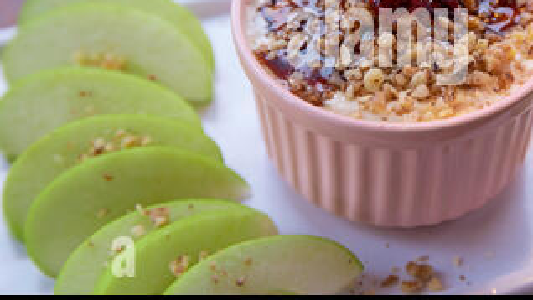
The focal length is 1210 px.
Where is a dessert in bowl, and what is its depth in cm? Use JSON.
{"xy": [396, 76], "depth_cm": 32.2}
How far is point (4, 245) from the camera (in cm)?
33.9
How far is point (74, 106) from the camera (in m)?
0.351
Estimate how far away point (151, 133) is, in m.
0.343
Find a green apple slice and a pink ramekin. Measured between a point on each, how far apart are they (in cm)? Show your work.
Green apple slice: pixel (118, 195), depth ~ 32.9 cm
Pink ramekin: pixel (396, 150), depth ~ 31.9 cm
Difference across the image ~ 7.7 cm
Depth difference = 32.9 - 31.9 = 1.0 cm
Total distance = sqrt(difference across the image**2 + depth difference**2) = sqrt(7.7**2 + 1.0**2) = 7.8 cm
